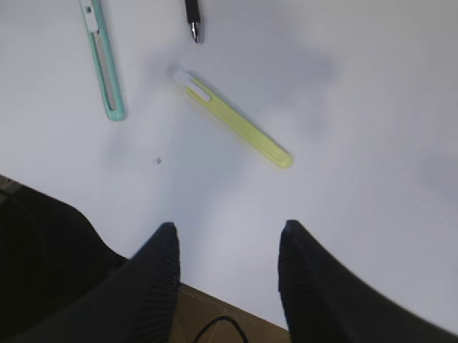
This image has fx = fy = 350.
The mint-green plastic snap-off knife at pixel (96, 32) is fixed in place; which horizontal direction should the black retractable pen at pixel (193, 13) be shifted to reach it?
left
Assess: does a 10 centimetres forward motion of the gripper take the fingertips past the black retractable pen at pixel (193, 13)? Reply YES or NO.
NO
